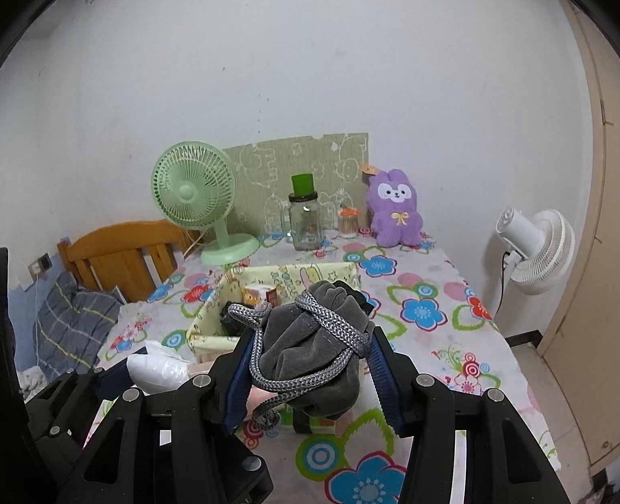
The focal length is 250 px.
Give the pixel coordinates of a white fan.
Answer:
(537, 251)

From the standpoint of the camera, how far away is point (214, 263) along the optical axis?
62.3cm

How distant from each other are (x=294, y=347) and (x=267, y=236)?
26.59 inches

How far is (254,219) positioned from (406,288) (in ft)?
1.659

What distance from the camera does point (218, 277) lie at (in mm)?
557

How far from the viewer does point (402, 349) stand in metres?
0.312

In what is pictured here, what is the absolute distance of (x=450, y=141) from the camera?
607 mm

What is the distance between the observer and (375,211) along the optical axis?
62.2 centimetres

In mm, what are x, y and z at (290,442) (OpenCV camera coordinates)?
(-22, 204, 210)

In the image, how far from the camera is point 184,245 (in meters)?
0.765

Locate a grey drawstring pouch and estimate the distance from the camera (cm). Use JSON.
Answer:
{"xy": [315, 356], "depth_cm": 8.9}

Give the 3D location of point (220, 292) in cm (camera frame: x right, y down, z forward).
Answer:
(-12.7, 5.5, 33.3)

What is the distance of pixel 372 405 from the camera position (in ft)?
0.796

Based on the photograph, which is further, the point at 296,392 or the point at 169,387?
the point at 169,387

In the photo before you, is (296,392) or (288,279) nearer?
(296,392)

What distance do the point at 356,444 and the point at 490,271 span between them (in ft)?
2.866

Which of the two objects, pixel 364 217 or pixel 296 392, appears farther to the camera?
pixel 364 217

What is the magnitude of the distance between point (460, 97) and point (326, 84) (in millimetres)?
403

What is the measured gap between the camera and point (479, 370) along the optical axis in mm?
249
